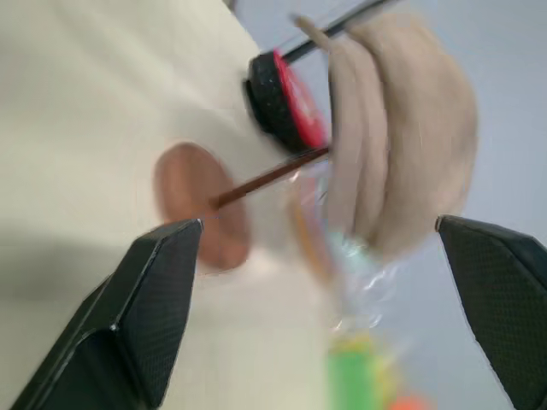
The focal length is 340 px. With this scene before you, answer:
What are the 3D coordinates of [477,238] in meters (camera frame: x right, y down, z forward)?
(0.052, 0.009, 0.083)

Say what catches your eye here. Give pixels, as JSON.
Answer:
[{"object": "cap", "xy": [402, 128]}]

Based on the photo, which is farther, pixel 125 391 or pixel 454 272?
pixel 454 272

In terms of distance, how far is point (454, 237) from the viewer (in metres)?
0.10

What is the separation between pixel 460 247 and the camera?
3.62 inches

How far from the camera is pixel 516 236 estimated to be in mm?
76

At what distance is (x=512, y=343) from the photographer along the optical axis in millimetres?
70

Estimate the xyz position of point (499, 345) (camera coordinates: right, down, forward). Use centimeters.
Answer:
(5.2, 3.2, 7.5)

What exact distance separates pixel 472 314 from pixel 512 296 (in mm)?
20

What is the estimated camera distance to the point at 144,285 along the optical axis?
0.06 meters

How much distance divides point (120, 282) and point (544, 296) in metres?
0.08

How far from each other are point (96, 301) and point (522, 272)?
8.3 cm

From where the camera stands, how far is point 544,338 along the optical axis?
62mm

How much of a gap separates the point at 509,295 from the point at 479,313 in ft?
0.05

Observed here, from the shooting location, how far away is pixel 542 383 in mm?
63

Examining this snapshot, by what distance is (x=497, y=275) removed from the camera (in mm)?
74
